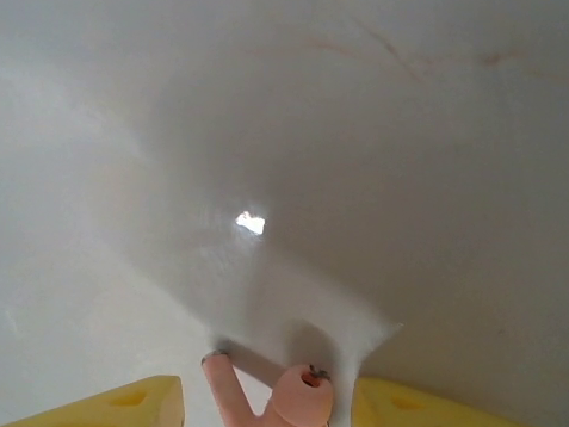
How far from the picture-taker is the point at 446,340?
0.260ft

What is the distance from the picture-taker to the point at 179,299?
0.102 m

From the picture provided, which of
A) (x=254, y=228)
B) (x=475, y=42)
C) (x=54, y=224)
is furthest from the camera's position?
(x=54, y=224)

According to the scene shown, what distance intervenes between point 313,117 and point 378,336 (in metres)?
0.041

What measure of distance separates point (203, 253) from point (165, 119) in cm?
2.7

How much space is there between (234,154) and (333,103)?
0.81 inches

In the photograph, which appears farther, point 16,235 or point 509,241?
point 16,235

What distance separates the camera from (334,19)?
6.9 centimetres

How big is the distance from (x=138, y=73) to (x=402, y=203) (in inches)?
2.09

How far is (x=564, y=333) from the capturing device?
0.071 meters

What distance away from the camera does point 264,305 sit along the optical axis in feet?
0.303

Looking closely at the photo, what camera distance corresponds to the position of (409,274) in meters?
0.078

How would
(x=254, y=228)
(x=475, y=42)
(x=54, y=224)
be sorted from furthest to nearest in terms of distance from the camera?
(x=54, y=224) → (x=254, y=228) → (x=475, y=42)

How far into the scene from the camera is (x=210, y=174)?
0.087 m

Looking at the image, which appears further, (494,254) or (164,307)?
(164,307)

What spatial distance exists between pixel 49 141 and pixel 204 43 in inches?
1.87

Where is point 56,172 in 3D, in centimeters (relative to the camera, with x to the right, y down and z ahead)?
(-5.2, -0.9, 10.5)

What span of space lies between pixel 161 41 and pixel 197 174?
24mm

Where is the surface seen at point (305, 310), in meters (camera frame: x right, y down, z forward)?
(0.004, 0.019, 0.089)

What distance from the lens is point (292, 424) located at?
3.42 inches

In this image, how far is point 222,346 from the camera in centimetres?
10.2

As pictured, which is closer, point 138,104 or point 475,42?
point 475,42

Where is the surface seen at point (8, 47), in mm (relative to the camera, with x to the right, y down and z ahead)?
(-59, -36, 98)
